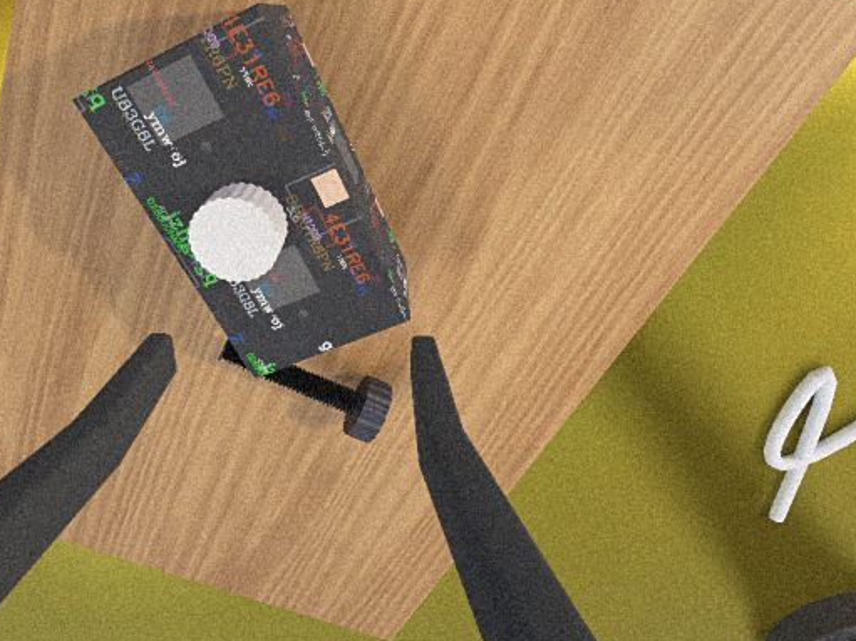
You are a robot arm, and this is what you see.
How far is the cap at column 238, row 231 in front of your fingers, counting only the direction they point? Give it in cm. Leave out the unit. 6.1
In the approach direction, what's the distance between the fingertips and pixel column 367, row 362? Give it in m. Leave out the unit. 0.129
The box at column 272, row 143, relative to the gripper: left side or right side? left
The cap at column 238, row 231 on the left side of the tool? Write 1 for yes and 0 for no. 1
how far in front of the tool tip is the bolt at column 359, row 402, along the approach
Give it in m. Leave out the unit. 0.112
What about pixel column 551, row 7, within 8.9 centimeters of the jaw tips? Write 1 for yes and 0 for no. 0
